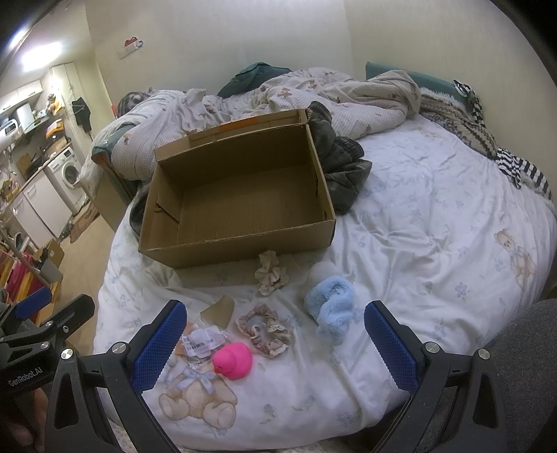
Input: Tell me the distance from the camera to the surface at x=421, y=99. I need it in centimetres. Roughly is fine.
Output: around 61 cm
Input: depth of the surface at x=376, y=171
I need it in centimetres. Roughly is fine.
Output: around 43 cm
Input: Which one is closer up, the surface at x=413, y=122 or the surface at x=156, y=181?
Output: the surface at x=156, y=181
Input: By what amount is the surface at x=323, y=110 deeper than the surface at x=151, y=195, in centimetres? Roughly is fine.
Output: around 5 cm
Input: Quick check: how far is the surface at x=156, y=181 from the surface at x=413, y=122, in centimetres? Roughly is fine.
Output: around 95 cm
Input: Checking: how far is the surface at x=307, y=152 from my camera right now, in centimetres? Roughly is fine.
Output: around 36 cm
